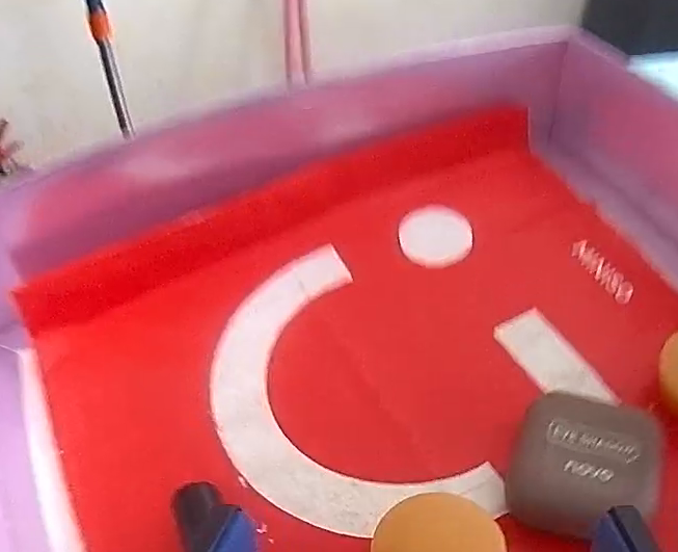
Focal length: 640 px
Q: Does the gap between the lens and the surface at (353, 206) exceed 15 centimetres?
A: Yep.
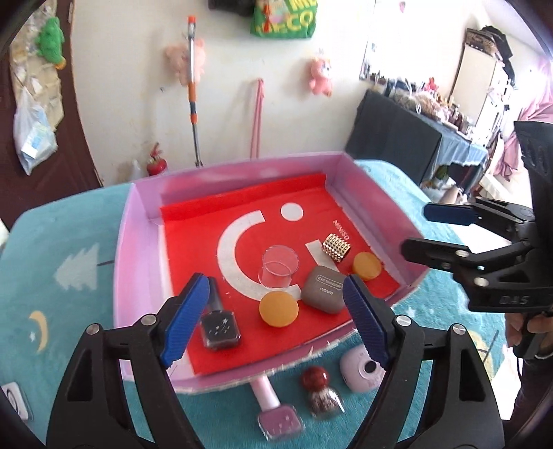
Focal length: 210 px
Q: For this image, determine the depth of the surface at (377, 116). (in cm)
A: 117.0
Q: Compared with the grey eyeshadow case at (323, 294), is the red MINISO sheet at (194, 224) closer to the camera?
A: Nope.
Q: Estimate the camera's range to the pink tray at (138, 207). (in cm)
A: 22.7
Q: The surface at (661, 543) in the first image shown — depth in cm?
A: 17.1
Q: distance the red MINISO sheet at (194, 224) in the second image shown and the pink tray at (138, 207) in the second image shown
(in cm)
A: 7.8
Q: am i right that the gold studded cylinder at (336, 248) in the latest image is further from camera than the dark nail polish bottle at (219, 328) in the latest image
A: Yep.
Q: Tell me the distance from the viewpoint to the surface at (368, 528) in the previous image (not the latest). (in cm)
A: 18.7
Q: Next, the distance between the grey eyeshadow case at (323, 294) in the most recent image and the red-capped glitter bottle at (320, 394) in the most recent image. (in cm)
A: 10.2
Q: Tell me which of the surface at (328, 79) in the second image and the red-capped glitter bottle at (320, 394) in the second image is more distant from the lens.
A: surface at (328, 79) in the second image
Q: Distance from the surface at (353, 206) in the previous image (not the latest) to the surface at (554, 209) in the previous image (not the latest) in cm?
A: 9.3
